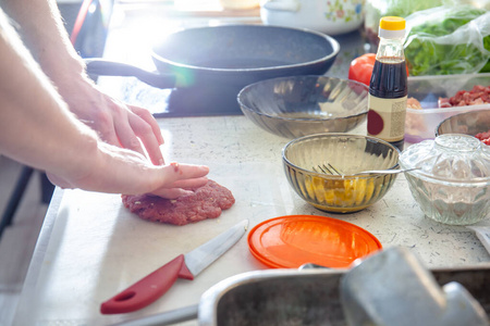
What's the depth of the glass bowl located at (305, 104) in this frame, in centimetres? Tell me briefly.
=> The depth is 123.5 cm.
What's the depth of the raw meat patty located at (182, 205) in this frame, in centimetres? Tell me briefly.
=> The depth is 96.8 cm.
What's the depth of the frying pan located at (228, 61) in this frame, in centimetres? Tell me briefly.
=> The depth is 141.8 cm.
What's the depth of the metal utensil located at (173, 273) in this frame, in centimetres? Tell me briefly.
=> The depth is 85.4 cm.
What's the depth of the orange plastic lid located at (309, 241) in this frame, in centimetres? Tell me briefly.
=> The depth is 91.5 cm.
What's the depth of the soy sauce bottle located at (389, 85) in this frame, in centimetres? Tell me briefly.
=> The depth is 101.7 cm.
Would you mind estimating how wide the soy sauce bottle located at (389, 85) is, in centimetres? Tell me briefly.
=> Looks like 4.4 cm.
